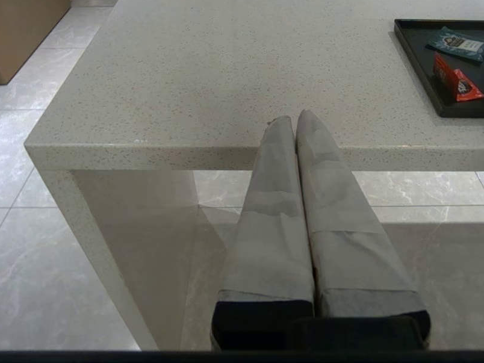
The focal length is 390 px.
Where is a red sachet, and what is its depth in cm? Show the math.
Location: (465, 91)
Opposite edges: (434, 62), (472, 99)
Size in the image = √((472 − 434)² + (99 − 62)²) = 53 px
True size ≈ 6.9 cm
Distance from the camera = focal length × true size ÷ size in the image = 390 × 6.9 ÷ 53 = 50.8 cm
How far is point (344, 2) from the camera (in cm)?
73.2
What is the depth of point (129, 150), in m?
0.428
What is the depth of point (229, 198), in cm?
149.4
